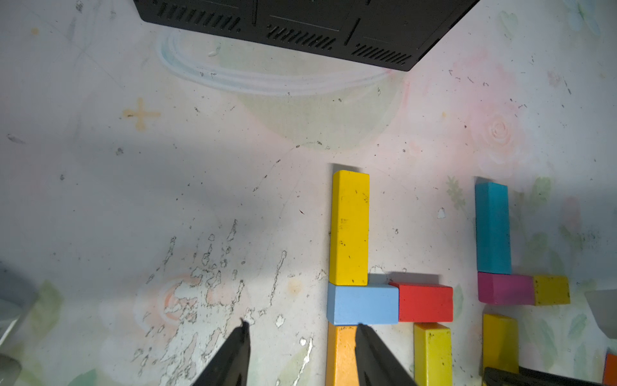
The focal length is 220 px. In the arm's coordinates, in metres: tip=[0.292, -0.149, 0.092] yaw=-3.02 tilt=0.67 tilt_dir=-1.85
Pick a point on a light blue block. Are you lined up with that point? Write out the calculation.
Light blue block: at (362, 303)
Going straight down, the gripper lands at: (273, 283)
Gap right in the picture ≈ 0.070 m
Gap up in the picture ≈ -0.017 m
Picture right, in the arm's axes = (cos(yaw), sin(yaw)) = (cos(-3.02), sin(-3.02)) = (-0.993, -0.121)
Picture up, in the arm's axes = (-sin(yaw), cos(yaw)) = (0.121, -0.993)
Move = gap right × picture right + gap up × picture up = 0.070 × (-0.993, -0.121) + (-0.017) × (0.121, -0.993) = (-0.072, 0.008) m
Goal = tip + move = (0.292, -0.149) + (-0.072, 0.008) = (0.220, -0.141) m
Length of the move = √((-0.072)² + 0.008²) = 0.072 m
Lined up (within 0.02 m)? 0.072 ≥ 0.02, so no
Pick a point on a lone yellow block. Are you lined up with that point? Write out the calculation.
Lone yellow block: at (500, 341)
Going straight down, the gripper lands at: (273, 283)
Gap right in the picture ≈ 0.220 m
Gap up in the picture ≈ -0.061 m
Picture right, in the arm's axes = (cos(yaw), sin(yaw)) = (cos(-3.02), sin(-3.02)) = (-0.993, -0.121)
Picture up, in the arm's axes = (-sin(yaw), cos(yaw)) = (0.121, -0.993)
Move = gap right × picture right + gap up × picture up = 0.220 × (-0.993, -0.121) + (-0.061) × (0.121, -0.993) = (-0.226, 0.034) m
Goal = tip + move = (0.292, -0.149) + (-0.226, 0.034) = (0.066, -0.115) m
Length of the move = √((-0.226)² + 0.034²) = 0.229 m
Lined up (within 0.02 m)? 0.229 ≥ 0.02, so no
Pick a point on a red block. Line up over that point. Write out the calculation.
Red block: at (425, 303)
Going straight down, the gripper lands at: (273, 283)
Gap right in the picture ≈ 0.134 m
Gap up in the picture ≈ -0.021 m
Picture right, in the arm's axes = (cos(yaw), sin(yaw)) = (cos(-3.02), sin(-3.02)) = (-0.993, -0.121)
Picture up, in the arm's axes = (-sin(yaw), cos(yaw)) = (0.121, -0.993)
Move = gap right × picture right + gap up × picture up = 0.134 × (-0.993, -0.121) + (-0.021) × (0.121, -0.993) = (-0.136, 0.005) m
Goal = tip + move = (0.292, -0.149) + (-0.136, 0.005) = (0.156, -0.144) m
Length of the move = √((-0.136)² + 0.005²) = 0.136 m
Lined up before moving (within 0.02 m)? 0.136 ≥ 0.02, so no
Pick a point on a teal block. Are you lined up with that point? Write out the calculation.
Teal block: at (493, 227)
Going straight down, the gripper lands at: (273, 283)
Gap right in the picture ≈ 0.227 m
Gap up in the picture ≈ 0.042 m
Picture right, in the arm's axes = (cos(yaw), sin(yaw)) = (cos(-3.02), sin(-3.02)) = (-0.993, -0.121)
Picture up, in the arm's axes = (-sin(yaw), cos(yaw)) = (0.121, -0.993)
Move = gap right × picture right + gap up × picture up = 0.227 × (-0.993, -0.121) + 0.042 × (0.121, -0.993) = (-0.220, -0.069) m
Goal = tip + move = (0.292, -0.149) + (-0.220, -0.069) = (0.072, -0.218) m
Length of the move = √((-0.220)² + (-0.069)²) = 0.231 m
Lined up (within 0.02 m)? 0.231 ≥ 0.02, so no
